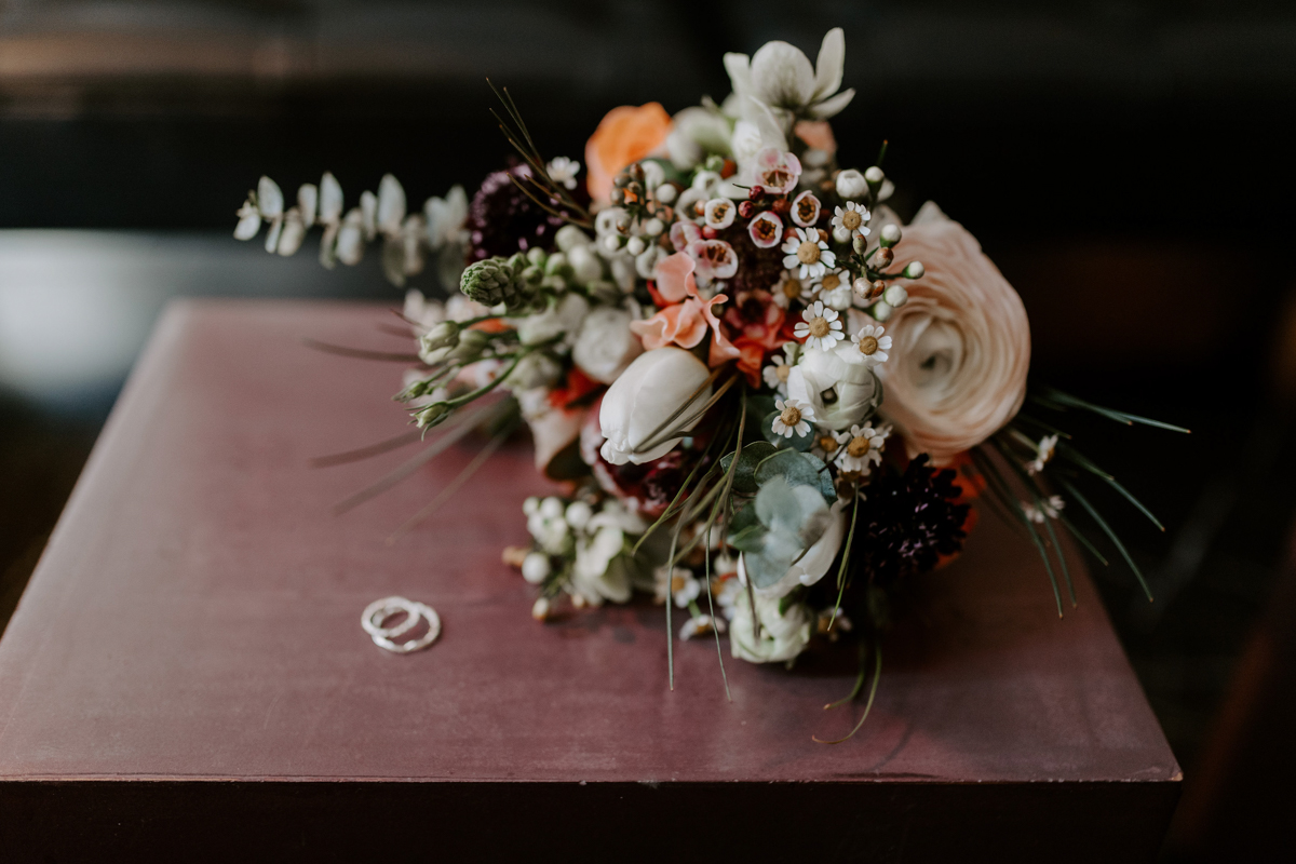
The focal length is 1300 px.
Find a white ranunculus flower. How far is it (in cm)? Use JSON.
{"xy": [954, 342], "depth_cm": 42.6}
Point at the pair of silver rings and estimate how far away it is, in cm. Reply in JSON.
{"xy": [401, 628], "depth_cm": 46.6}
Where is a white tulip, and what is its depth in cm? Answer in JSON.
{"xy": [650, 404], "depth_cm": 39.5}
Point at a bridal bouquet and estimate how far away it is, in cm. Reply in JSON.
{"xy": [721, 359], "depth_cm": 42.1}
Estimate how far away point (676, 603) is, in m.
0.47
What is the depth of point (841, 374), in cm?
39.3
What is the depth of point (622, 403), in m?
0.39
